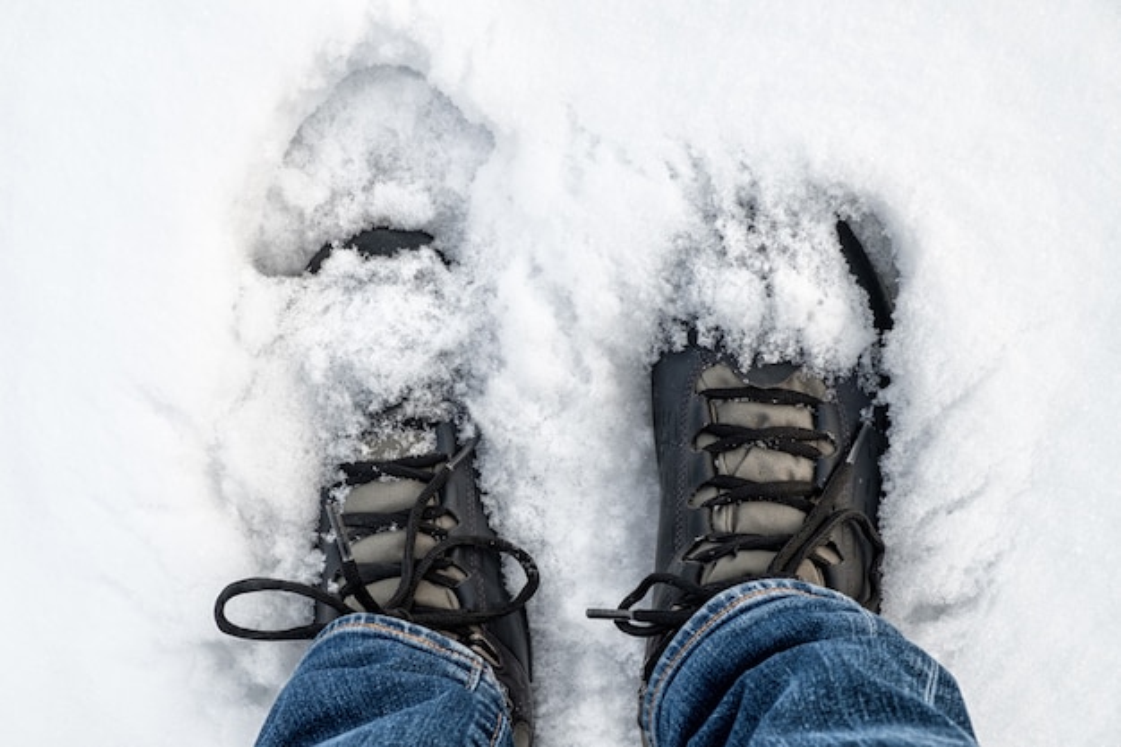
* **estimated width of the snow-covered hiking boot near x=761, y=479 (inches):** 5.1
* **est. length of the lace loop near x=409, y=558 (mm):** 152
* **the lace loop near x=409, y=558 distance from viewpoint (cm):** 59.2
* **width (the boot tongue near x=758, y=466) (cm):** 5.8
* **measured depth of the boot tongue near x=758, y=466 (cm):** 61.3
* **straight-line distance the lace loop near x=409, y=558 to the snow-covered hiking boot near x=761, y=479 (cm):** 17.4
